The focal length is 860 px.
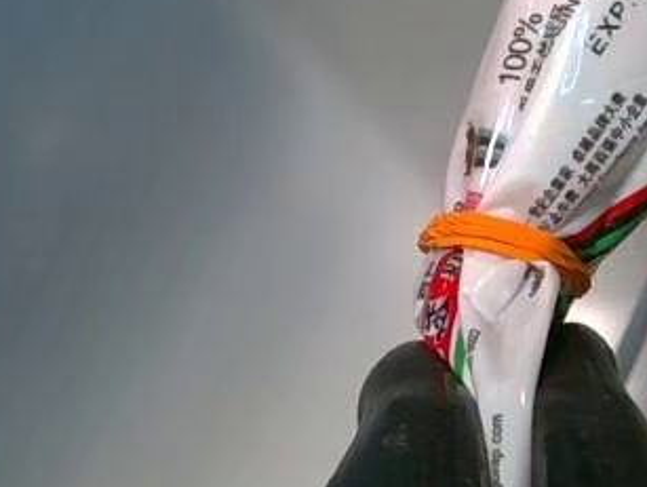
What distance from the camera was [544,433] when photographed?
70 mm

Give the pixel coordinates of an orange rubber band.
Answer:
(504, 243)

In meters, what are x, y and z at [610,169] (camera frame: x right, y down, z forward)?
(0.028, -0.007, 0.083)

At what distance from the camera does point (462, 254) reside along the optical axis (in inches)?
3.22

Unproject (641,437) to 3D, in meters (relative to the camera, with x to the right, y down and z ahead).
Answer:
(0.026, 0.016, 0.067)

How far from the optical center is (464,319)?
7.9 cm

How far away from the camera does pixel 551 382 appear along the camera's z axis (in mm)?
75

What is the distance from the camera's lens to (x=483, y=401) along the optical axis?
7.5 cm

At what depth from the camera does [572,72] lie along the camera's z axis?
8.3 centimetres

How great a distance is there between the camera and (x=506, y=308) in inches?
3.07

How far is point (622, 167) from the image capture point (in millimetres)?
83
